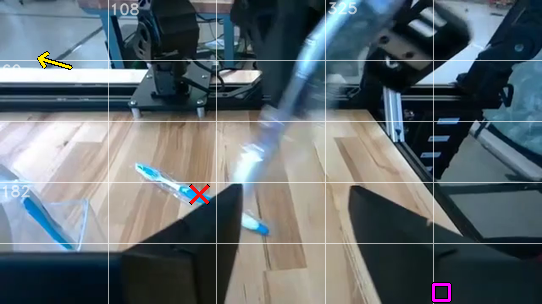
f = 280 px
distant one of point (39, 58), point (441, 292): point (39, 58)
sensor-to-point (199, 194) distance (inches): 12.7
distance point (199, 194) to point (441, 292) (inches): 11.5
